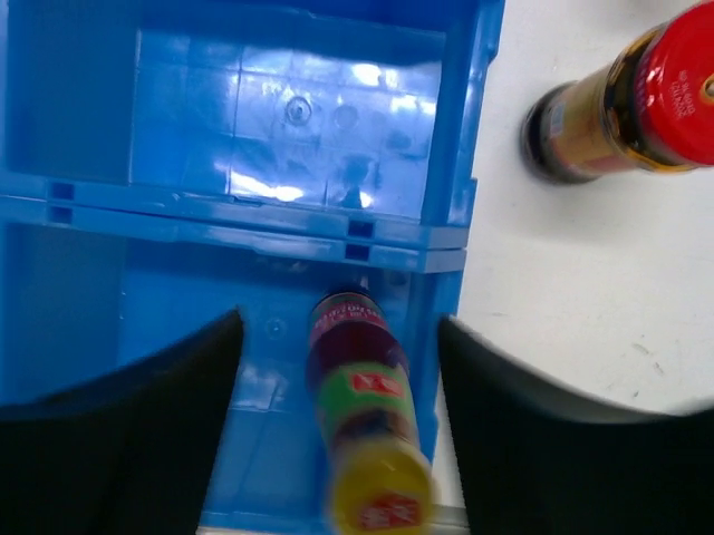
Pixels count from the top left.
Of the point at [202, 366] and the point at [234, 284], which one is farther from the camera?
the point at [234, 284]
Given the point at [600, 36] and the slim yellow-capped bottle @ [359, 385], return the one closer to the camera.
the slim yellow-capped bottle @ [359, 385]
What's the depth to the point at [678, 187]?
12.3 in
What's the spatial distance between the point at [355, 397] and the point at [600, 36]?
12.0 in
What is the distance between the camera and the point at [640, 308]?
12.8 in
